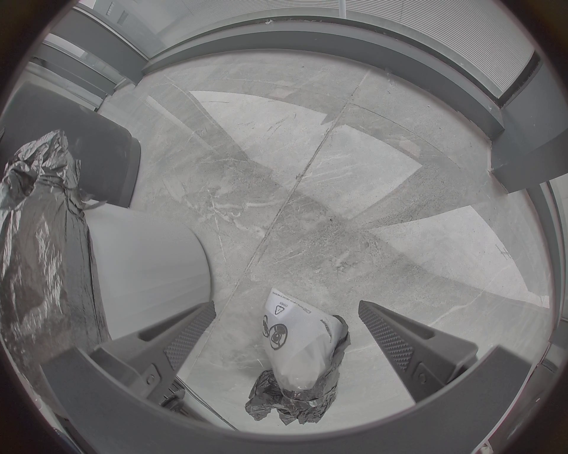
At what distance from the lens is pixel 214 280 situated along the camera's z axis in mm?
209

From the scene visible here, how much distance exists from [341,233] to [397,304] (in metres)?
0.114

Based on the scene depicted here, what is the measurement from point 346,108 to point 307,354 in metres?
0.292

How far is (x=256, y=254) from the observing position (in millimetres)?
195

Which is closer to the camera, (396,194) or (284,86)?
(396,194)

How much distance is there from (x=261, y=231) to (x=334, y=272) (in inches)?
4.00

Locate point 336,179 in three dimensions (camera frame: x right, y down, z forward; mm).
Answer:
(64, -59, 177)

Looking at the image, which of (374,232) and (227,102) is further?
(227,102)

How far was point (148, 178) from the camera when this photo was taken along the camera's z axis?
0.268 metres

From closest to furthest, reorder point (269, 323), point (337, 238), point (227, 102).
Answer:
point (269, 323) < point (337, 238) < point (227, 102)

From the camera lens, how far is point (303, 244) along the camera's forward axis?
0.597ft

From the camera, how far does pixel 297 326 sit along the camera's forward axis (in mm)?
121

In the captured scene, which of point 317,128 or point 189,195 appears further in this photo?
point 189,195

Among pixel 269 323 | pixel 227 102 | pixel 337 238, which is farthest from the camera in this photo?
pixel 227 102

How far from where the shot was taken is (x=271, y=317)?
144 mm

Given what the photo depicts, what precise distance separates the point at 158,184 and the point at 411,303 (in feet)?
1.531

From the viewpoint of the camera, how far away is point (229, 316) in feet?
0.654

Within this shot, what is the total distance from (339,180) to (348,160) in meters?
0.031

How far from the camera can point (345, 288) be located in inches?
6.56

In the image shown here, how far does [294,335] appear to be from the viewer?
114mm

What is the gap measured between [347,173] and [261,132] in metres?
0.136

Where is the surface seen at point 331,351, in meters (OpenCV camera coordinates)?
(0.042, 0.107, 0.108)

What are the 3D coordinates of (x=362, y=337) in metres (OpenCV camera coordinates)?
(0.099, 0.138, 0.156)
